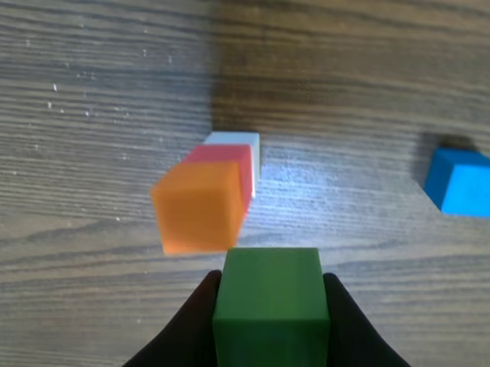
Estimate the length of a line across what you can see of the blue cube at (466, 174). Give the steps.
True size ≈ 3.5 cm
Opposite edges: (461, 216), (470, 150)
Apparent size = √((470 − 461)² + (216 − 150)²) = 67 px
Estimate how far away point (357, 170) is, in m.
0.188
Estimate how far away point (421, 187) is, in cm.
18.9
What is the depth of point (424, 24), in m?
0.157
